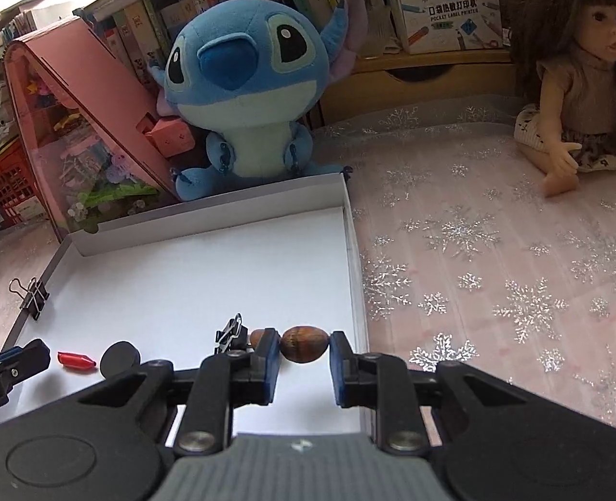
Say the depth of pixel x=233, y=206.
Answer:
30.1 centimeters
Between pixel x=121, y=267 and pixel x=61, y=86, which is nearer the lens?
Answer:
pixel x=61, y=86
If I'm looking through this camera, how far away is pixel x=325, y=50?
Answer:
26.8 centimeters
i need the depth for pixel x=206, y=225
Answer:
31.1 centimeters
Pixel x=439, y=28 is how far from the camera?
Answer:
30.9 centimeters
Need depth of pixel x=496, y=42 from the camera.
Answer:
31.1 centimeters
